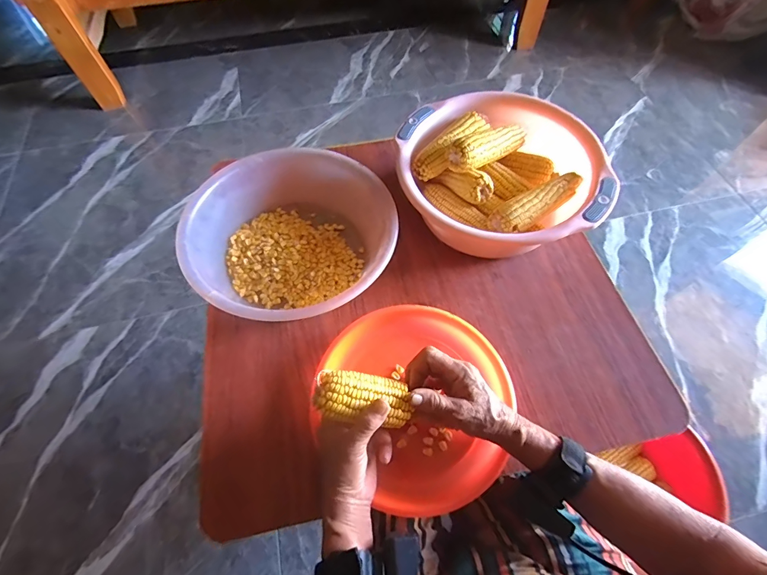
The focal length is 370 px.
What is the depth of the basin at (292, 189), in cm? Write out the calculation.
Endpoints: (176, 234), (398, 234)
Real size ≈ 31.7 cm
Size in pixels = 398 - 176 = 222 px
Distance from the camera = focal length × real size / size in pixels = 370 × 31.7 / 222 = 52.8 cm
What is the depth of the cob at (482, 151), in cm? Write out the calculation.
Endpoints: (448, 159), (526, 134)
Real size ≈ 12.2 cm
Size in pixels = √((526 - 448)² + (159 - 134)²) = 82 px
Distance from the camera = focal length × real size / size in pixels = 370 × 12.2 / 82 = 55.0 cm
